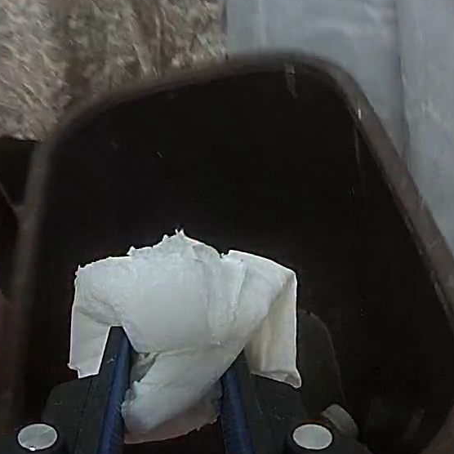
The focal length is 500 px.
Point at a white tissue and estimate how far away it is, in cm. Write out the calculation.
Pixel: (192, 304)
Opposite edges: (155, 246), (216, 412)
Span in the image = √((216 - 155)² + (412 - 246)²) = 177 px
True span ≈ 4.1 cm
Distance = focal length · true span / span in the image = 500 · 4.1 / 177 = 11.6 cm
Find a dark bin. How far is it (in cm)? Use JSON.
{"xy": [269, 157], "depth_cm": 37.5}
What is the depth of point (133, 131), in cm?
36.5
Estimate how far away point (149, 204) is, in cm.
40.1
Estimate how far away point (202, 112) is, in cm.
36.0
